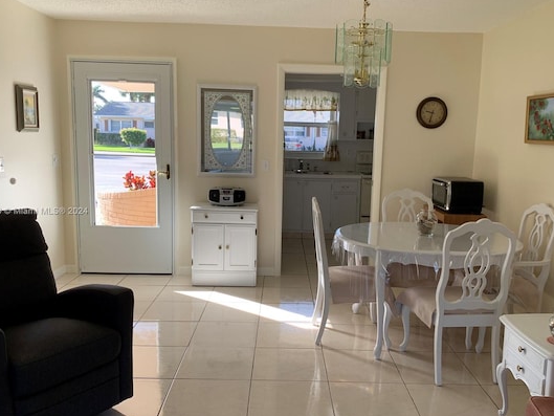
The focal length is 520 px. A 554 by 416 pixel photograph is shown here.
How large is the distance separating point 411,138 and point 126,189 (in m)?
2.75

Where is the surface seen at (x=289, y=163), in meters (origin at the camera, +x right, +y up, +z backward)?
(0.18, 0.61, -7.31)

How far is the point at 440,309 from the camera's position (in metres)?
3.01

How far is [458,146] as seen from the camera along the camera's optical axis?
4.96 metres

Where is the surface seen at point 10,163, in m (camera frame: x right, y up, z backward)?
(-2.01, 0.33, -4.00)

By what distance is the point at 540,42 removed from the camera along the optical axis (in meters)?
3.79

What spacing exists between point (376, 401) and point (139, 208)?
308 cm

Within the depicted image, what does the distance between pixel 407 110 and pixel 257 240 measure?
188 centimetres

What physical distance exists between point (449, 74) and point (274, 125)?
1.70 m

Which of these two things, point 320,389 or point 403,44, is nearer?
point 320,389

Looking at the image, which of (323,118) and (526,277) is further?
(323,118)

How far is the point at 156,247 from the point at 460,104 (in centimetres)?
321

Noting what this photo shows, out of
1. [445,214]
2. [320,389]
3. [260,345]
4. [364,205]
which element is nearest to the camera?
[320,389]

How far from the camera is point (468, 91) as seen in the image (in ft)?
16.1

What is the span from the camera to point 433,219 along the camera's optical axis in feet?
12.1

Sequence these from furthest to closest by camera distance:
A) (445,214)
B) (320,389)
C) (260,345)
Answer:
(445,214)
(260,345)
(320,389)

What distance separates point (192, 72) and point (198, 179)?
989 mm

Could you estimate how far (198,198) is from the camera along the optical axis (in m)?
5.04

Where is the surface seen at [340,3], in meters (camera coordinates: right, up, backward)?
(0.47, 1.50, -3.84)

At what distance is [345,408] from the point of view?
108 inches

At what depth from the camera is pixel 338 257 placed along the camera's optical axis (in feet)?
13.6

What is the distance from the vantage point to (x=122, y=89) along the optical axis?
4859mm

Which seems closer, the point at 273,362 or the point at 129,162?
the point at 273,362
